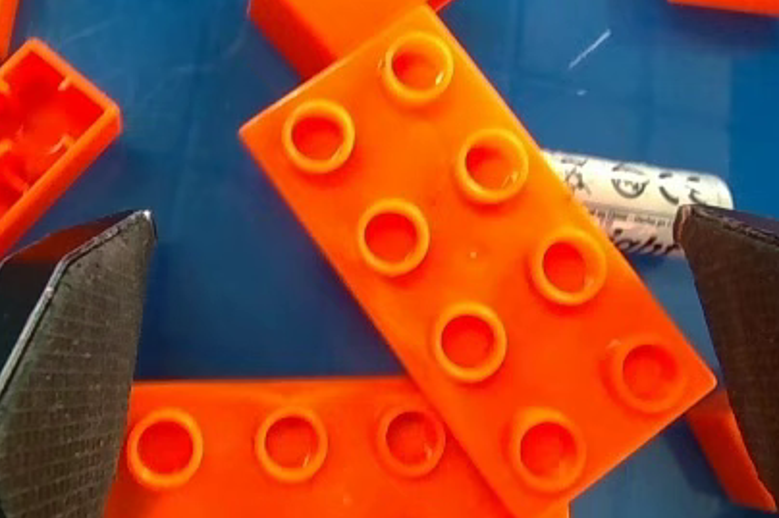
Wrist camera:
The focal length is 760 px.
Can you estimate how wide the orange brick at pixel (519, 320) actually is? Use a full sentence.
A gripper closing on the orange brick at pixel (519, 320) needs an opening of about 3.0cm.
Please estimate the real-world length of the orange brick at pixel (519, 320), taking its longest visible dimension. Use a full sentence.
The estimate for the length of the orange brick at pixel (519, 320) is 6.1cm.
